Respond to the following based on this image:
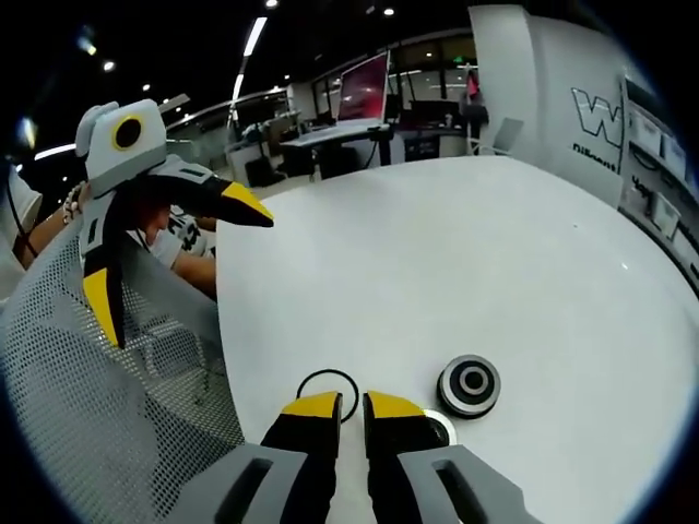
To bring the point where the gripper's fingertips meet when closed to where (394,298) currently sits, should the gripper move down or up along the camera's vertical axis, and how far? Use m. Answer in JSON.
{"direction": "up", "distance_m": 0.044}

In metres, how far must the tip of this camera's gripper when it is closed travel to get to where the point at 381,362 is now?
0.04

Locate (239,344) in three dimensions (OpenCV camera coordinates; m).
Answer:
(-0.101, 0.058, 0.184)

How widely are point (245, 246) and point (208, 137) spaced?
5450 millimetres

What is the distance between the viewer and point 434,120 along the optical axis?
212.5 centimetres

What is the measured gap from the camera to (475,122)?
1705mm

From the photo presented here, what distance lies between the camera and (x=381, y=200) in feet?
1.28

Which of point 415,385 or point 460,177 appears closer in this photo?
point 415,385

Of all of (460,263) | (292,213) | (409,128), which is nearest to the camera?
(460,263)

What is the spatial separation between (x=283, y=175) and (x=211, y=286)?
369.1 centimetres

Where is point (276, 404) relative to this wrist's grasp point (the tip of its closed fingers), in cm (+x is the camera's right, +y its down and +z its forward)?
(-5.8, 2.7, 1.5)

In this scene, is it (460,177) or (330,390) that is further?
(460,177)

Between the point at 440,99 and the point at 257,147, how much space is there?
297.5cm

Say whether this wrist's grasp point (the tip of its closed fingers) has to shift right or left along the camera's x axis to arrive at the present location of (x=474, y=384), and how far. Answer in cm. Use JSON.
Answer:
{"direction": "right", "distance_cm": 7.2}

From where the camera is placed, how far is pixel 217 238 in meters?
0.36

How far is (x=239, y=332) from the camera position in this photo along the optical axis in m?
0.19

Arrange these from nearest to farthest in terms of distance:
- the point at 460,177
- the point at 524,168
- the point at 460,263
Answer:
the point at 460,263, the point at 460,177, the point at 524,168

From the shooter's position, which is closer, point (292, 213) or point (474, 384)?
point (474, 384)

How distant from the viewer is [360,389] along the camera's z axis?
0.15 meters

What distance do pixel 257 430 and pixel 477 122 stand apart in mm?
2671

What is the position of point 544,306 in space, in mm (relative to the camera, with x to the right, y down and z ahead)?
(195, 27, 173)

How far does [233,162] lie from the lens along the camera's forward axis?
10.211ft

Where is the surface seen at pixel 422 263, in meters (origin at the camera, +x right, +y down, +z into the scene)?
(0.076, -0.017, 0.243)

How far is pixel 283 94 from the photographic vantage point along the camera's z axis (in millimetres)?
3723

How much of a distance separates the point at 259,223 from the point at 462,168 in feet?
2.04

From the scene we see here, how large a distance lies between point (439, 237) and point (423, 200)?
0.13 m

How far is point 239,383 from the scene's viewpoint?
154 mm
